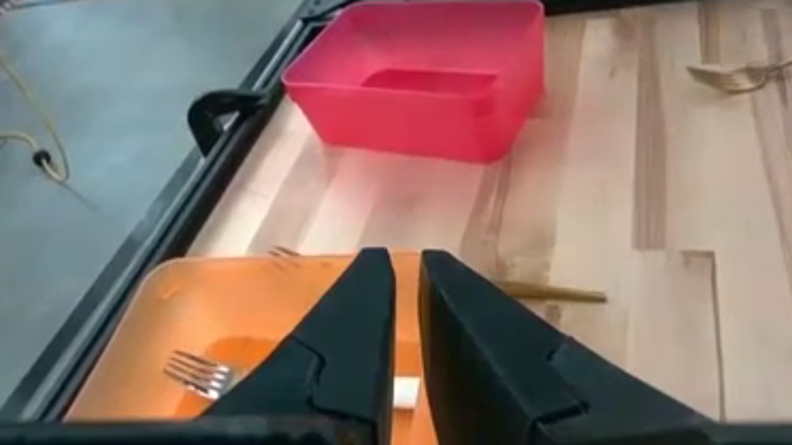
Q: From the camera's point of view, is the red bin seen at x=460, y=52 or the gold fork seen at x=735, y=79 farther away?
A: The red bin
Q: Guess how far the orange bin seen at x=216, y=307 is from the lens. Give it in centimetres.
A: 43.4 cm
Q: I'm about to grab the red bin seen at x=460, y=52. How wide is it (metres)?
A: 0.202 m
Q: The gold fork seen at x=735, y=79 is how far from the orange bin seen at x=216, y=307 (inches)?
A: 15.4 in
